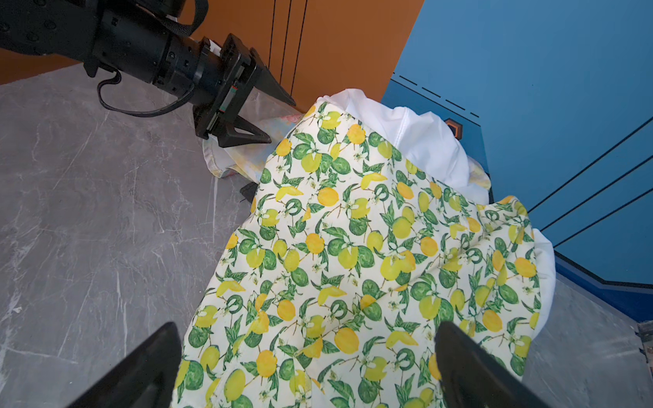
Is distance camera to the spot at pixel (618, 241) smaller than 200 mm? nope
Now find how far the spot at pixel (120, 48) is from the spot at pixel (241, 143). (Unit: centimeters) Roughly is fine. Close to 15 cm.
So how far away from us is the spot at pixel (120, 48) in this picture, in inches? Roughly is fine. I'd say 8 in.
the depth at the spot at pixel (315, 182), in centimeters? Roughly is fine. The spot at pixel (315, 182) sits about 31 cm away.
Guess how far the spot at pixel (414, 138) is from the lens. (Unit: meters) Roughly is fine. Estimated at 0.37 m.
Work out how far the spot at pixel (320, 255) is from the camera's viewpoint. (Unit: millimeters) I'd estimate 314 mm.
